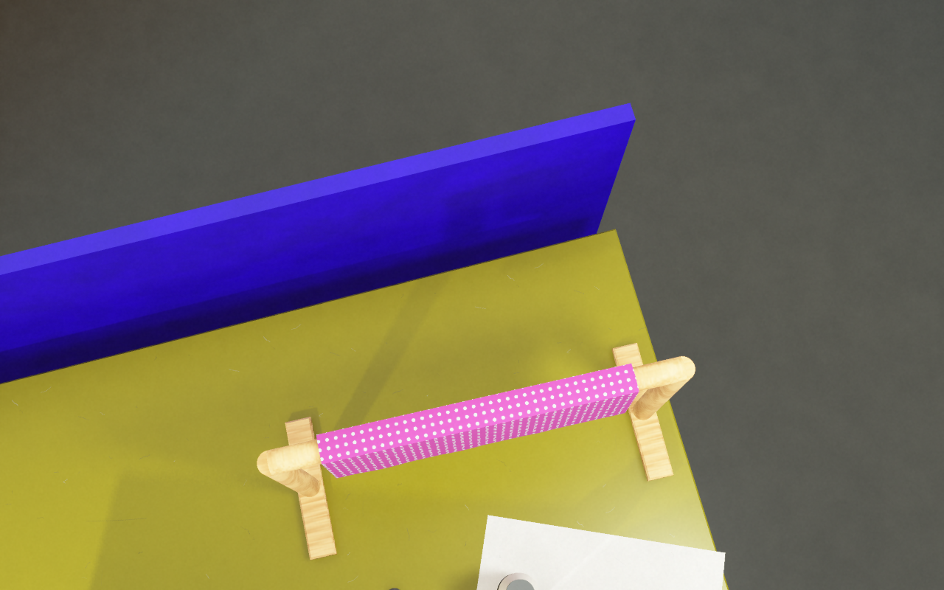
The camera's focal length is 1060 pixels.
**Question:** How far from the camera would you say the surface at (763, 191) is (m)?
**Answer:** 2.19 m

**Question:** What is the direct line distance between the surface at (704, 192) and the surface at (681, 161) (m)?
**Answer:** 0.08 m

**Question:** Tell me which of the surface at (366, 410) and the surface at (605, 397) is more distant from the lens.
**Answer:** the surface at (366, 410)

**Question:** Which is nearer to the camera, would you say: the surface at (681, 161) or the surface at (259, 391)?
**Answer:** the surface at (259, 391)

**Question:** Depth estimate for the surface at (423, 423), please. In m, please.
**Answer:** 0.97 m

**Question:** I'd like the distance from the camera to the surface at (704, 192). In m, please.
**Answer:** 2.19 m

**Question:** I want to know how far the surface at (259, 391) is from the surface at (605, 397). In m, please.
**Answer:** 0.47 m

